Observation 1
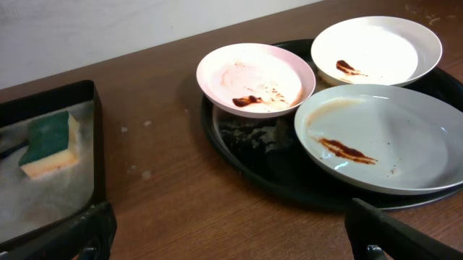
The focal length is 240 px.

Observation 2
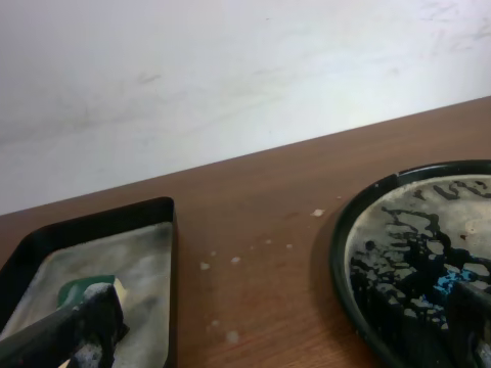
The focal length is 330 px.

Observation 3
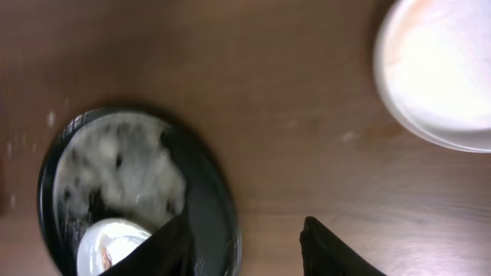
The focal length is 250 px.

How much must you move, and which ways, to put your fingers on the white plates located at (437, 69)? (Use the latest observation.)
right: 0.201 m, up: 0.029 m, forward: 0.192 m
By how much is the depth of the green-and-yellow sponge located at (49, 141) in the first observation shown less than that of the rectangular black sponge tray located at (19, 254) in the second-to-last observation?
0.083 m
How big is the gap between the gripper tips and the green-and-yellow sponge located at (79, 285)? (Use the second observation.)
0.304 m
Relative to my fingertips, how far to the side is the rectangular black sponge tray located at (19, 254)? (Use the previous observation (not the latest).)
left: 0.314 m
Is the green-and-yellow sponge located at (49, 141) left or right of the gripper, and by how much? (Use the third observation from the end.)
left: 0.238 m
